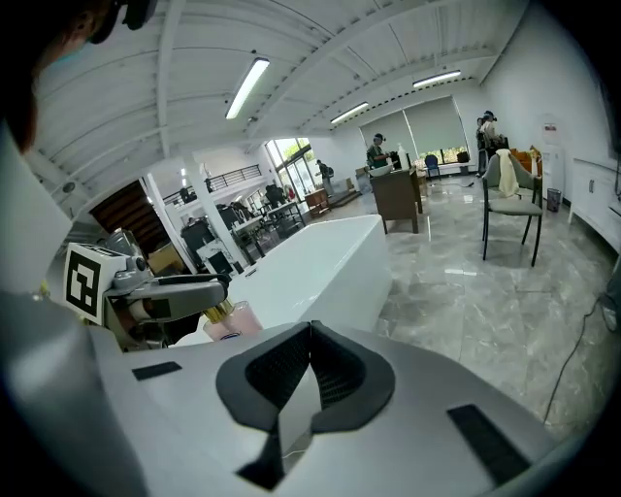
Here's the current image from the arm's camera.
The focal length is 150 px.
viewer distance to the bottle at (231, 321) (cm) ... 13.4
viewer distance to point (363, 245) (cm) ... 67.2
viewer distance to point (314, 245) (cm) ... 133.9
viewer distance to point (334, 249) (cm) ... 121.3
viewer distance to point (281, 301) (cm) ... 101.3
